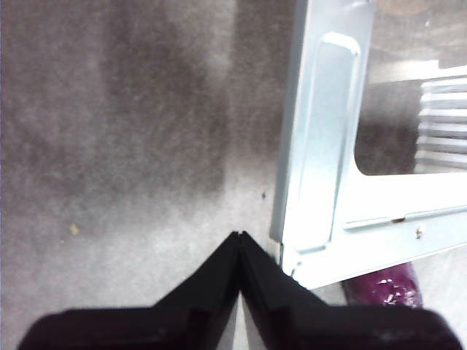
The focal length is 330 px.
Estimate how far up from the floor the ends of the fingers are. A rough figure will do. 0.03 metres
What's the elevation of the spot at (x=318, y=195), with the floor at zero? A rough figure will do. 0.05 metres
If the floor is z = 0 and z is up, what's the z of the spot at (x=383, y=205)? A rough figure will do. 0.05 metres
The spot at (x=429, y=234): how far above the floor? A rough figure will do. 0.06 metres
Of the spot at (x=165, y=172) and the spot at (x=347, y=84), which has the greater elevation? the spot at (x=347, y=84)
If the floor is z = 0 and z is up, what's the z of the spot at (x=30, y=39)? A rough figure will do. 0.00 metres
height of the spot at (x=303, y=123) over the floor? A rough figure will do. 0.05 metres
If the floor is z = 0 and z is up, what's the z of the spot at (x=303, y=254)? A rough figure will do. 0.06 metres
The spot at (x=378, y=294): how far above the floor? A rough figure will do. 0.03 metres
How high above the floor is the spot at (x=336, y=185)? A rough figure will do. 0.05 metres
